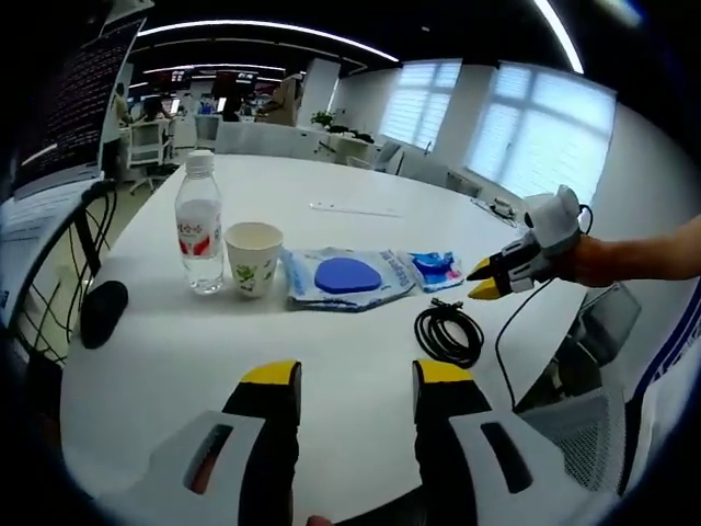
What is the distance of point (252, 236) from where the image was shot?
0.906 ft

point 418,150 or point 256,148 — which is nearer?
point 256,148

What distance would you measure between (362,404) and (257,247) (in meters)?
0.23

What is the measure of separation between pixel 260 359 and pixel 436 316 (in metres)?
0.25

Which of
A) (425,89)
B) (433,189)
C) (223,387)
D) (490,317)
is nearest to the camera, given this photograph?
(223,387)

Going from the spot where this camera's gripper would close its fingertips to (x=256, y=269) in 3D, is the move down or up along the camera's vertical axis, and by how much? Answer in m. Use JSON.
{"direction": "up", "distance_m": 0.041}

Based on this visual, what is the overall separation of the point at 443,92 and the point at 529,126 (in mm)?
1625

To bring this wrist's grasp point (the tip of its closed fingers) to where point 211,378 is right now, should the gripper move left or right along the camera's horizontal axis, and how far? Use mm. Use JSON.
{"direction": "left", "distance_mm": 139}

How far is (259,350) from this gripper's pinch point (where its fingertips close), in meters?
0.15

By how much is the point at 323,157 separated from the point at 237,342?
11.474ft

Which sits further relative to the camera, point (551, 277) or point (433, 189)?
point (433, 189)

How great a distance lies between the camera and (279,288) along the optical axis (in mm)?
305

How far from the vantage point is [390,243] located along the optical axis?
20.09 inches

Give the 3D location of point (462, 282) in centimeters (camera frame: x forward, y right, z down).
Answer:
(45.6, 22.4, 4.5)

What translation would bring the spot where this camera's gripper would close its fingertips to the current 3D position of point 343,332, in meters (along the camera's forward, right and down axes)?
(0.150, -0.015, 0.037)

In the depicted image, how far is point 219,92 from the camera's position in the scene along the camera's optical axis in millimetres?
2093

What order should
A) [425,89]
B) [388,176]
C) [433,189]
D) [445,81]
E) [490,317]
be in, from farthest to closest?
[425,89]
[445,81]
[433,189]
[388,176]
[490,317]

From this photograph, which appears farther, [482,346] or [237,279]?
[482,346]

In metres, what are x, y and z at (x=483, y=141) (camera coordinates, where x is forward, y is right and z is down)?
(2.327, 1.594, -1.503)

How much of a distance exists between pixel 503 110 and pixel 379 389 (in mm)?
3175

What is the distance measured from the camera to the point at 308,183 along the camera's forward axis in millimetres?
720

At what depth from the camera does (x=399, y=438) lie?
0.572ft

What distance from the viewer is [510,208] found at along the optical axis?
1471 millimetres

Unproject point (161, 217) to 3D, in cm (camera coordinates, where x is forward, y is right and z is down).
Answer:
(35.0, -41.1, -9.1)

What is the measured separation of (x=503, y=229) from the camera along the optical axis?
3.503ft

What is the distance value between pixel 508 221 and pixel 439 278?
4.345 feet

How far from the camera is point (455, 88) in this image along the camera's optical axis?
2.51 meters
